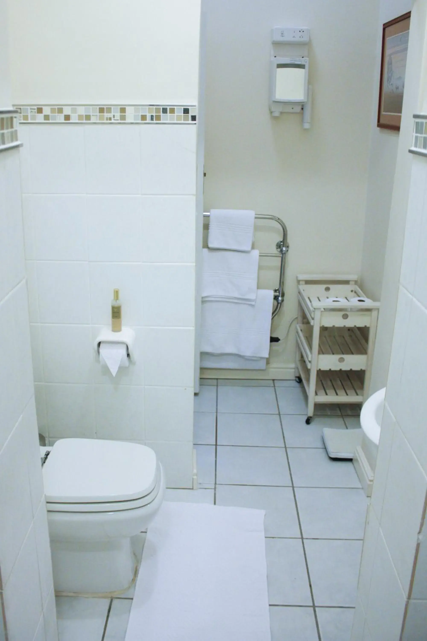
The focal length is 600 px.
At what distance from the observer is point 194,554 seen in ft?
7.34

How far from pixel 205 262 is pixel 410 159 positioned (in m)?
1.43

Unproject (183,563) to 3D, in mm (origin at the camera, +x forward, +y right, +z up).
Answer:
(2197, -112, -892)

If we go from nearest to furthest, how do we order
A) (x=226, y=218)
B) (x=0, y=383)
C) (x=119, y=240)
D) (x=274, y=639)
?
(x=0, y=383) → (x=274, y=639) → (x=119, y=240) → (x=226, y=218)

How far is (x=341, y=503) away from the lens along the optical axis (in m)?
2.54

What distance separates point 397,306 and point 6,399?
863 millimetres

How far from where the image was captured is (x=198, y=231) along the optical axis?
3.07m

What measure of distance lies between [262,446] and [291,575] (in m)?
0.84

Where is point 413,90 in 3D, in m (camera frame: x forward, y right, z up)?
(2.04, 0.68, 0.78)

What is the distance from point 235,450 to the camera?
2.91 metres

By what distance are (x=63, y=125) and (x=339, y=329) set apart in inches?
77.7

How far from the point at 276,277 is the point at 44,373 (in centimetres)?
157

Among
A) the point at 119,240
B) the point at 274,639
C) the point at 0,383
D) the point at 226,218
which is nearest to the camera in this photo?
the point at 0,383

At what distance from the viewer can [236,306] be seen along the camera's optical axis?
3.39 meters

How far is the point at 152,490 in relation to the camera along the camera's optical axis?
1932 mm

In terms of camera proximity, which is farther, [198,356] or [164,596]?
[198,356]

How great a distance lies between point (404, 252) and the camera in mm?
1267

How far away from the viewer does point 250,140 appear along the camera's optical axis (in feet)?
10.7

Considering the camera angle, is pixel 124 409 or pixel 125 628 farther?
pixel 124 409

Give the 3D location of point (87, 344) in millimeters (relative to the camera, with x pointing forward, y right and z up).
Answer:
(2398, -508, -98)

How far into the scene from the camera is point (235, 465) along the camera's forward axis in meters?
2.79

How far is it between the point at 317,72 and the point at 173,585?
2.56 m
